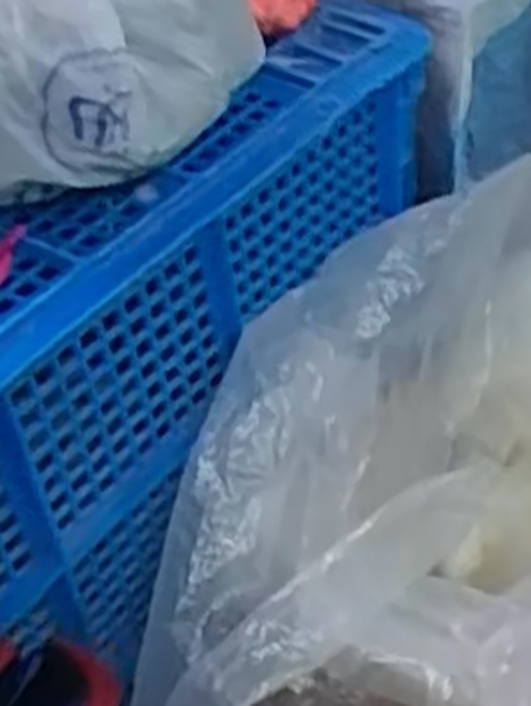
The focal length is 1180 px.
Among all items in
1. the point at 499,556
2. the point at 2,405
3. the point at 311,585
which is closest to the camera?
the point at 2,405

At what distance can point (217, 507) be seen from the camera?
2.207 ft

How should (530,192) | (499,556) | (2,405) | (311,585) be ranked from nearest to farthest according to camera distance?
(2,405), (311,585), (530,192), (499,556)

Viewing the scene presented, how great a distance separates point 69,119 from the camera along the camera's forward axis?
60.7cm

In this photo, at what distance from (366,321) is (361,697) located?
0.725 ft

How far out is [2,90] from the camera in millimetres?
589

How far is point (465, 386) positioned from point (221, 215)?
21.7 cm

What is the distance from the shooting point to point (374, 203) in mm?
812

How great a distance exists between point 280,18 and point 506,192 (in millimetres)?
187

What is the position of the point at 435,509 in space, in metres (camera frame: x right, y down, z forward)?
(0.106, 0.098, 0.730)

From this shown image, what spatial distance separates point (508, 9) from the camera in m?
0.81

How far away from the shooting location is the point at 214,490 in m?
0.67

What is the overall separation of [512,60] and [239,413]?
1.116 feet

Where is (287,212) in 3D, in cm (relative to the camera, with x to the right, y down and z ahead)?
(1.4, -8.7, 73.9)

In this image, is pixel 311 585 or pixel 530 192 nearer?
pixel 311 585

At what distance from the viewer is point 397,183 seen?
32.29 inches

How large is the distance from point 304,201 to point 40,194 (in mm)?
168

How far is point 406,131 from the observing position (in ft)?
2.65

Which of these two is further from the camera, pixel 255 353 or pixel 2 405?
pixel 255 353

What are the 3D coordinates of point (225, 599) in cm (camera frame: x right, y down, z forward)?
(-2.2, 13.9, 66.3)

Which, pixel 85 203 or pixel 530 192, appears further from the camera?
pixel 530 192

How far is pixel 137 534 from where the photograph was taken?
740 millimetres

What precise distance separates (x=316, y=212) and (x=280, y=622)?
0.884 feet
